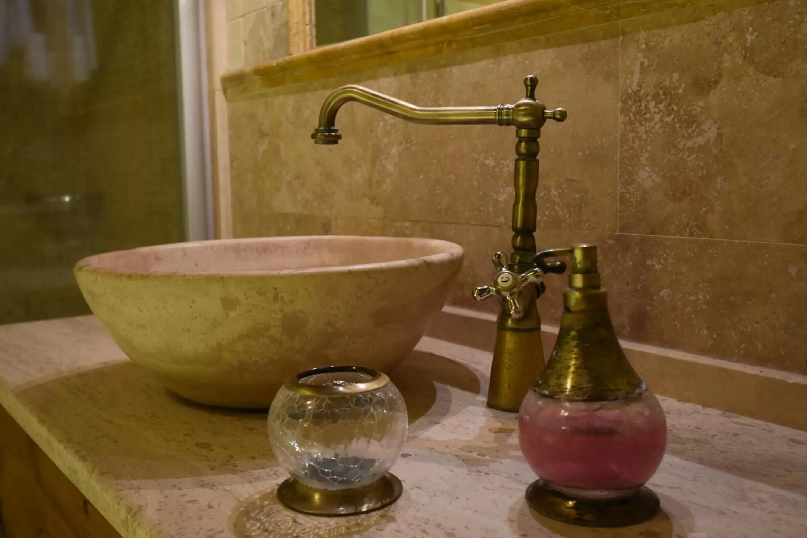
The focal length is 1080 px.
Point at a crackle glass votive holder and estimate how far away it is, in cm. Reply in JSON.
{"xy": [338, 440], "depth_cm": 79.7}
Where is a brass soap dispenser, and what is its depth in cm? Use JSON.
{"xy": [591, 414], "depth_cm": 76.4}
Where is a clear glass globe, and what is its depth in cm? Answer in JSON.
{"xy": [592, 443], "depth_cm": 75.9}
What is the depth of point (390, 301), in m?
0.947
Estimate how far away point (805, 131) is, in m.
0.938
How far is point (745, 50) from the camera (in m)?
0.973
